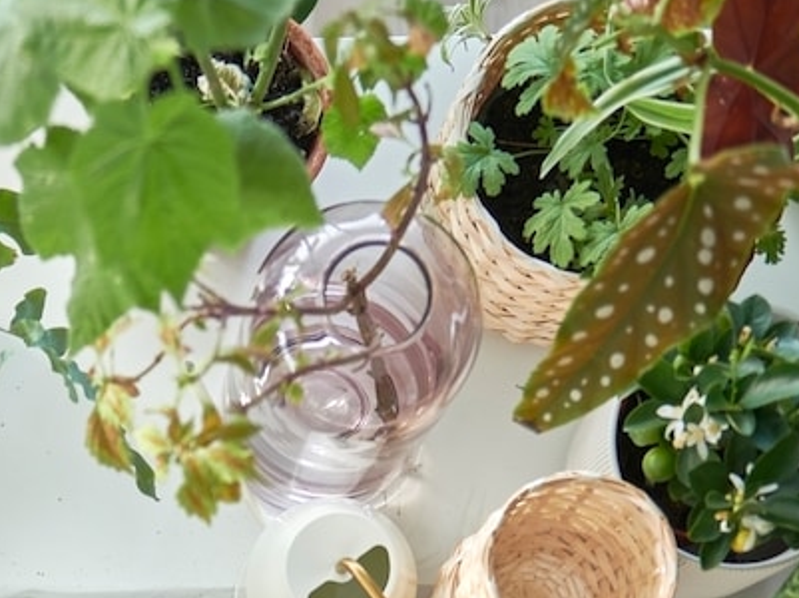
* **the white plant pot at x=690, y=571–the wicker plant basket at x=552, y=589 distance:** 0.11m
* **the white plant pot at x=690, y=571 z-depth:** 1.48m
* **depth at the surface at x=772, y=367:** 1.37m
* **depth to the wicker plant basket at x=552, y=589:** 1.54m
